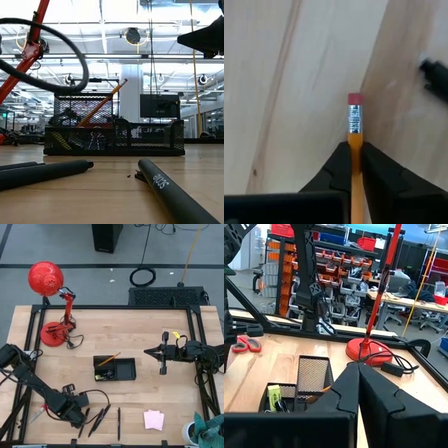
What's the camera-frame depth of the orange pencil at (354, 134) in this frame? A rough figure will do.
Roughly 10 cm

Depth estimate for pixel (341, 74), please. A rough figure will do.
Roughly 10 cm

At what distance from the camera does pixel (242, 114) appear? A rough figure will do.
Roughly 11 cm

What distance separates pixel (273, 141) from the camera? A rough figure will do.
Roughly 11 cm

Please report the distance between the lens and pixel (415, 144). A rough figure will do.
Roughly 10 cm

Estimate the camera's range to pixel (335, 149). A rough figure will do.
Roughly 10 cm

